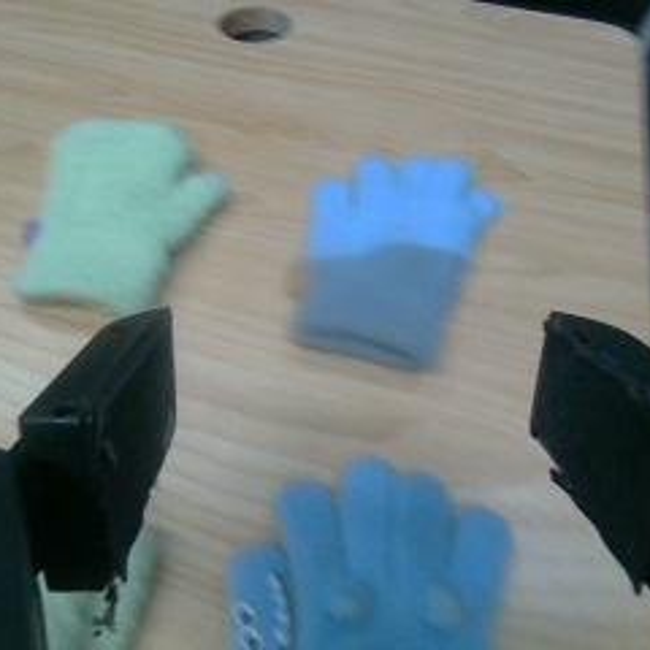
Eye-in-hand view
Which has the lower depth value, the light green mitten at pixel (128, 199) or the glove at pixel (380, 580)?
the glove
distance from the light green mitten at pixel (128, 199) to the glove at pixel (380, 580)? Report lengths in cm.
19cm
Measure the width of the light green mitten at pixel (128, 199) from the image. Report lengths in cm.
7cm
